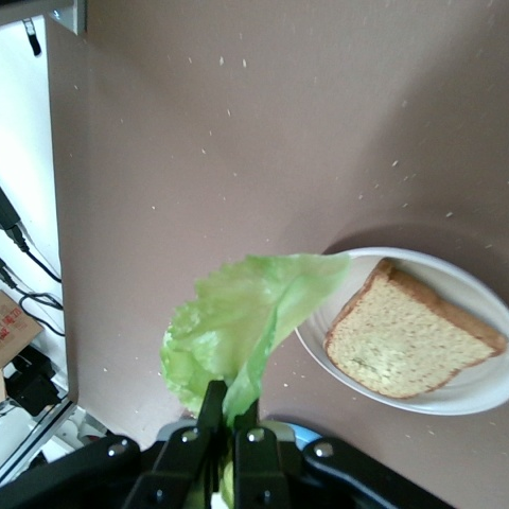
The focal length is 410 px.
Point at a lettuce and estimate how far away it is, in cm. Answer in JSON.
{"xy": [223, 334], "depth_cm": 15.3}
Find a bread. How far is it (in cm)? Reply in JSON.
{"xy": [400, 339], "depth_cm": 35.2}
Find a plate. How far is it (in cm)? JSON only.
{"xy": [485, 386], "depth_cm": 34.5}
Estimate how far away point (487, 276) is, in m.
0.299
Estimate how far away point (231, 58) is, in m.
0.286
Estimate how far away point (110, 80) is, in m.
0.351
